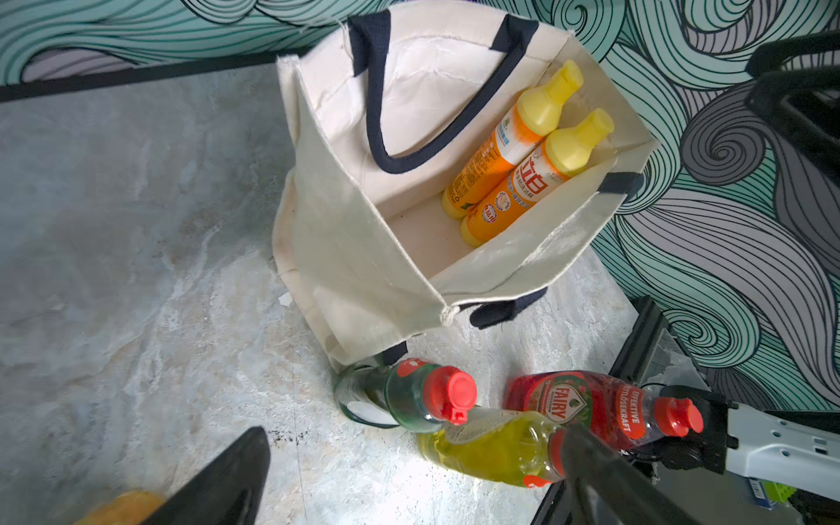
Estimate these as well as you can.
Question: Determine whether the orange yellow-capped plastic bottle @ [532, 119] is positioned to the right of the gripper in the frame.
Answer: yes

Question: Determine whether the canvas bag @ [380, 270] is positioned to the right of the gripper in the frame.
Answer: no

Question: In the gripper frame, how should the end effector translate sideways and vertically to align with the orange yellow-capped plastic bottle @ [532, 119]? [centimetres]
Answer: The gripper should go 13.4 centimetres to the right and 7.9 centimetres up.

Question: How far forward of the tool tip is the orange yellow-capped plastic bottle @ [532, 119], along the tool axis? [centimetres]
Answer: The orange yellow-capped plastic bottle @ [532, 119]: 30.6 centimetres.

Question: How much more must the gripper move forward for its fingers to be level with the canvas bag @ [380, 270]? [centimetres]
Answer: Approx. 7.7 centimetres.

